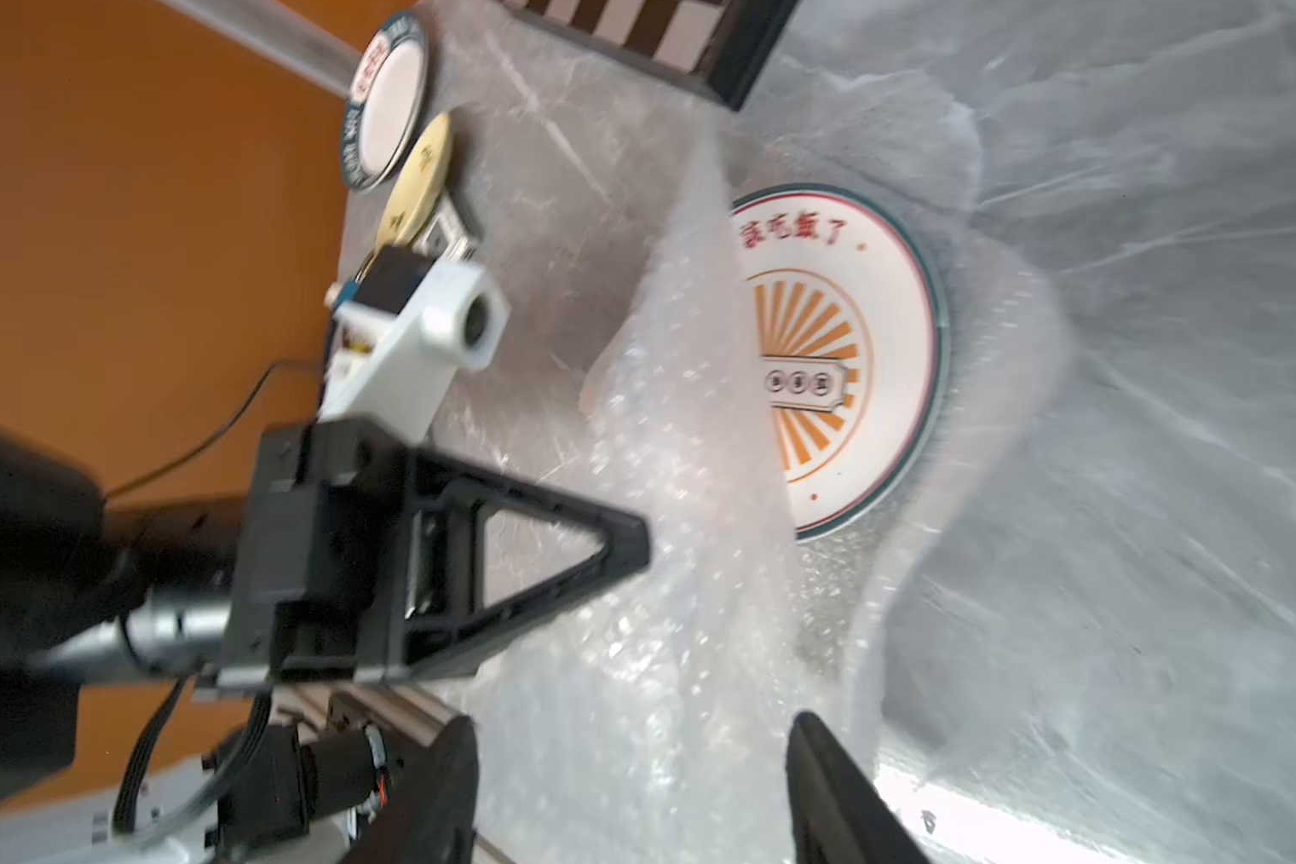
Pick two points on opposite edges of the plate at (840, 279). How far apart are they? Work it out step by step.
Physical size: about 16.1 cm
Edge pixels: (813, 185), (886, 489)
Apparent size = sqrt((886 - 813)^2 + (489 - 185)^2) = 313 px
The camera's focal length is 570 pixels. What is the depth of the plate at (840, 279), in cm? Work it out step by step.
Depth = focal length * physical size / apparent size = 570 * 16.1 / 313 = 29.3 cm
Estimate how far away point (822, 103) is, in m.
0.33
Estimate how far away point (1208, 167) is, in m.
0.22
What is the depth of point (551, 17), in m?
0.45
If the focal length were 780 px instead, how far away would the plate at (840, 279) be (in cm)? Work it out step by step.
Depth = focal length * physical size / apparent size = 780 * 16.1 / 313 = 40.1 cm
